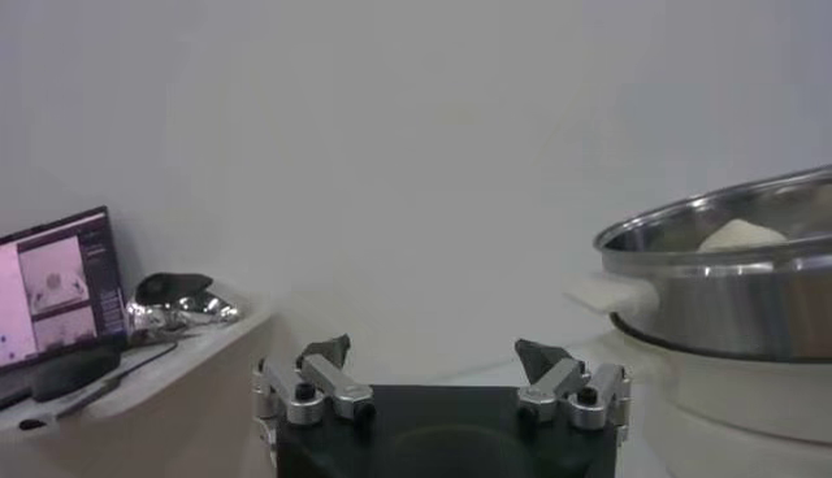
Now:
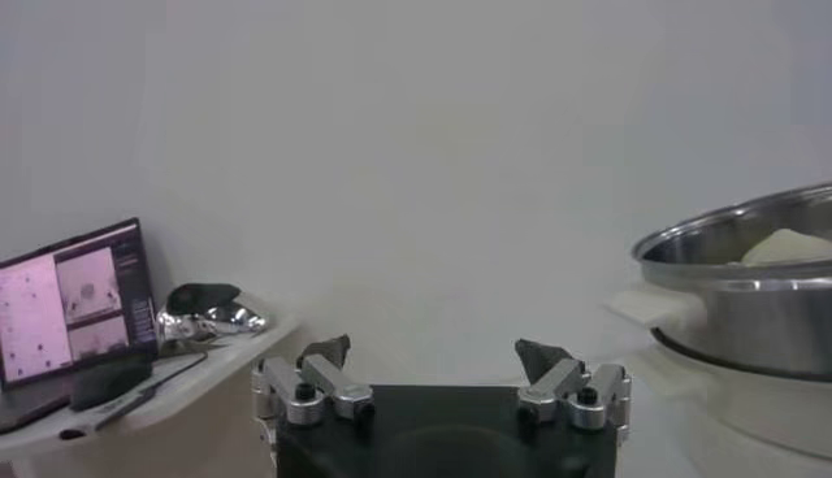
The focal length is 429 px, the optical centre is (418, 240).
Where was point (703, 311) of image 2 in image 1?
[655, 296]
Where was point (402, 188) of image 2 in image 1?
[376, 179]
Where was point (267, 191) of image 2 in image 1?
[240, 180]
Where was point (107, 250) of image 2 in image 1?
[73, 239]
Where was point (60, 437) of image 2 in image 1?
[19, 427]
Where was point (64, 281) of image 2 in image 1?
[28, 271]
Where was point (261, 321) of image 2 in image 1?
[234, 311]
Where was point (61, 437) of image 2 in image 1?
[21, 427]
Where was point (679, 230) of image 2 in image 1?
[640, 221]
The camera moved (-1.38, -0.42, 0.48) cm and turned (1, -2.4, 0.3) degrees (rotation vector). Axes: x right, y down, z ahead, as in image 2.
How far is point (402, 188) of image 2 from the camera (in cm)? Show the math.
In image 1: (376, 179)
Lens distortion: small
Without the rotation = (376, 179) rotated by (-1, 2.4, -0.3) degrees = (394, 187)
Disparity in x = 394 - 402 = -8 px, too small to triangulate
Estimated depth: about 70.1 cm
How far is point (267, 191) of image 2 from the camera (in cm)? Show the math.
In image 1: (240, 180)
Lens distortion: small
Without the rotation = (240, 180) rotated by (-1, 2.4, -0.3) degrees = (261, 189)
Disparity in x = 261 - 267 = -6 px, too small to triangulate
Estimated depth: about 73.3 cm
